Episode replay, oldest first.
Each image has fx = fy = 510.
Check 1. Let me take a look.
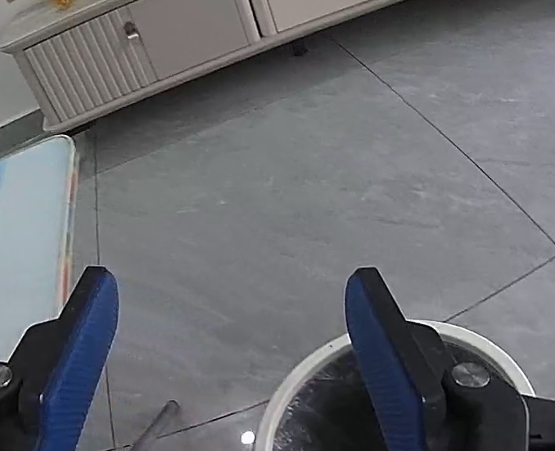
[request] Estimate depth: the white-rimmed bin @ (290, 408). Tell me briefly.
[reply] About 457 mm.
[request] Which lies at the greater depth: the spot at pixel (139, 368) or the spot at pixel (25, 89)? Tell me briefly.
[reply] The farther one is the spot at pixel (25, 89).
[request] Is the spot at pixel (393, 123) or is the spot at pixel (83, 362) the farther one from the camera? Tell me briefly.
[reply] The spot at pixel (393, 123), I'd say.
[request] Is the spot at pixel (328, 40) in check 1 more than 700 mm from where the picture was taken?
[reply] Yes
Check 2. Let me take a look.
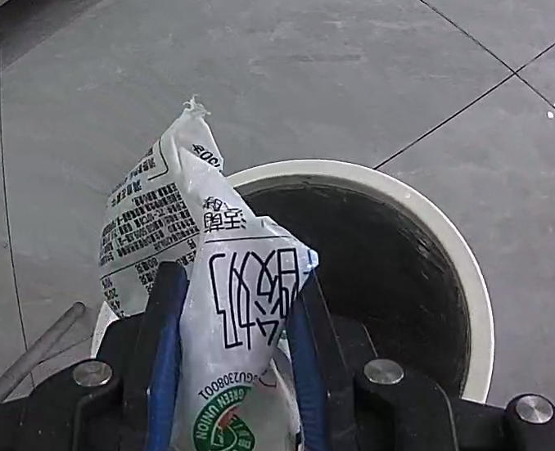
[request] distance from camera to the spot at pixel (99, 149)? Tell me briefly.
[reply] Its depth is about 803 mm.
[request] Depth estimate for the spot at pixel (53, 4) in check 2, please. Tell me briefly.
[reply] I'd say 1127 mm.
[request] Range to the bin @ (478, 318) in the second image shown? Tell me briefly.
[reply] 257 mm from the camera.
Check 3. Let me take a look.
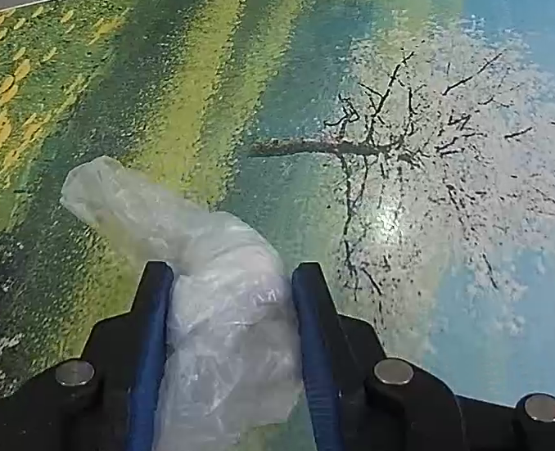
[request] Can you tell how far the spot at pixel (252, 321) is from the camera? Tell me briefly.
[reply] Roughly 109 mm.
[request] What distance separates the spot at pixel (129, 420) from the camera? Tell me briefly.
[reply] 75 mm from the camera.
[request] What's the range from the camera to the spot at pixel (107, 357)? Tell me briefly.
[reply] About 87 mm from the camera.
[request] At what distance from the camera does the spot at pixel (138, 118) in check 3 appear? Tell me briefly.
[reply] 210 mm or so.
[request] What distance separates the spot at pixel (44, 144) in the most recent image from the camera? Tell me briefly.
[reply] Somewhere near 218 mm.
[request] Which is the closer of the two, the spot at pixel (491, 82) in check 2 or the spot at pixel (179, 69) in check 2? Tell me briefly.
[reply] The spot at pixel (491, 82) in check 2 sits closer.
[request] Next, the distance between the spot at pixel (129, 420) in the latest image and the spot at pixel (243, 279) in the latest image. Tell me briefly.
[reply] It comes to 45 mm.
